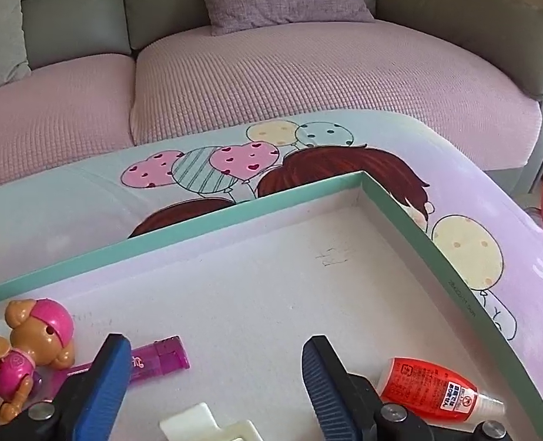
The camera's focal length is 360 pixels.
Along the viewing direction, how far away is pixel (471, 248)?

23.7 cm.

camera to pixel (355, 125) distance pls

37.1 cm.

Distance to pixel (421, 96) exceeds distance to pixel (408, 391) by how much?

35.3 cm.

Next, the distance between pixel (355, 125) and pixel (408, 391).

28.4 cm.

